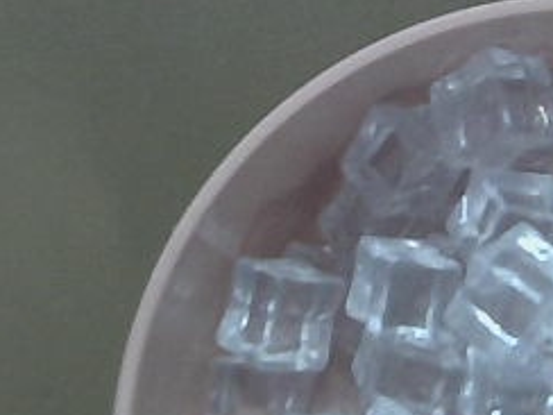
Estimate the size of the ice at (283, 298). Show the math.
Real size: about 2.7 cm
Endpoints: (266, 366), (293, 261)
Size in the image = sqrt((293 - 266)^2 + (366 - 261)^2) = 108 px
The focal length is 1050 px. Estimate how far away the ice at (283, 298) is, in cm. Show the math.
Distance from the camera = focal length * real size / size in the image = 1050 * 2.7 / 108 = 26.2 cm
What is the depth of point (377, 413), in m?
0.26
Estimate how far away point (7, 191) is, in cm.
32.5
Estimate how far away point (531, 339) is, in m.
0.25
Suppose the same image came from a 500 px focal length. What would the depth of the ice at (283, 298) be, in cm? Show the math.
Distance from the camera = focal length * real size / size in the image = 500 * 2.7 / 108 = 12.5 cm
